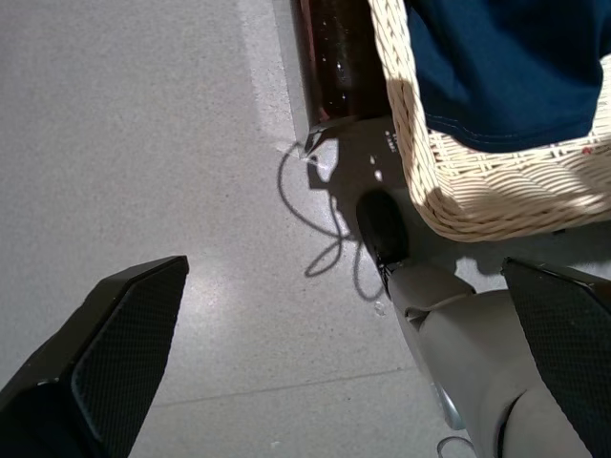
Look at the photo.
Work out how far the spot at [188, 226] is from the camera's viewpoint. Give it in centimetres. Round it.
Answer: 60 cm.
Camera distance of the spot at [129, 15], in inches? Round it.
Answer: 22 in.
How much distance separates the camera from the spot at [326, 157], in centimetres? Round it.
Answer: 56 cm.
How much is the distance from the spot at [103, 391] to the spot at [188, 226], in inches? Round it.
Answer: 22 in.
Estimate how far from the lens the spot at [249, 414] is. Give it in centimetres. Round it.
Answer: 65 cm.
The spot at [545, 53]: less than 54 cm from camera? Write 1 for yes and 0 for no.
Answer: 1
